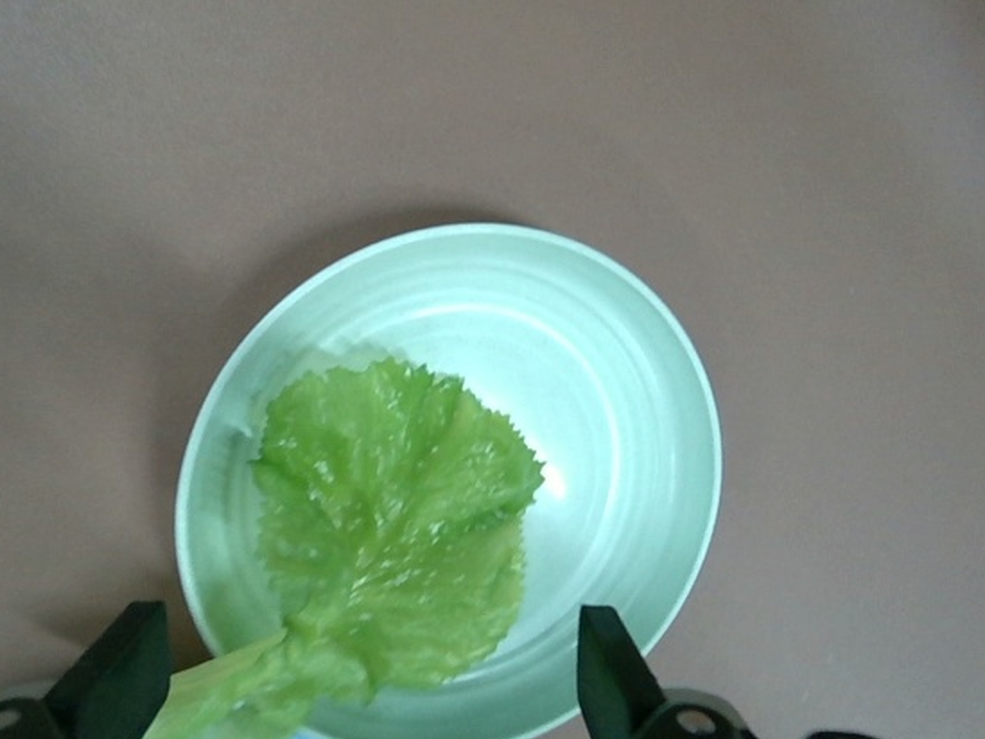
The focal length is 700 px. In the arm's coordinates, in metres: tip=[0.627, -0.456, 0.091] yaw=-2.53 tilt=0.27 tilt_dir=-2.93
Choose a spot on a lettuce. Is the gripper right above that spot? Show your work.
Lettuce: at (384, 517)
Going straight down, the gripper lands at: (330, 523)
Offset right in the image ≈ 0.020 m
Offset up in the image ≈ -0.002 m
Image right, in the arm's axes = (cos(yaw), sin(yaw)) = (cos(-2.53), sin(-2.53)) = (-0.819, -0.574)
Image up, in the arm's axes = (-sin(yaw), cos(yaw)) = (0.574, -0.819)
Move = offset right × image right + offset up × image up = 0.020 × (-0.819, -0.574) + (-0.002) × (0.574, -0.819) = (-0.018, -0.010) m
Goal = tip + move = (0.627, -0.456) + (-0.018, -0.010) = (0.609, -0.466) m
Distance to move = √((-0.018)² + (-0.010)²) = 0.021 m
Lined up (within 0.02 m)? 0.021 ≥ 0.02, so no
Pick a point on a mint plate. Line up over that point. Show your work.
Mint plate: at (627, 429)
Going straight down, the gripper lands at: (330, 523)
Offset right in the image ≈ 0.117 m
Offset up in the image ≈ 0.021 m
Image right, in the arm's axes = (cos(yaw), sin(yaw)) = (cos(-2.53), sin(-2.53)) = (-0.819, -0.574)
Image up, in the arm's axes = (-sin(yaw), cos(yaw)) = (0.574, -0.819)
Move = offset right × image right + offset up × image up = 0.117 × (-0.819, -0.574) + 0.021 × (0.574, -0.819) = (-0.084, -0.084) m
Goal = tip + move = (0.627, -0.456) + (-0.084, -0.084) = (0.543, -0.540) m
Distance to move = √((-0.084)² + (-0.084)²) = 0.119 m
Lined up before moving (within 0.02 m)? 0.119 ≥ 0.02, so no
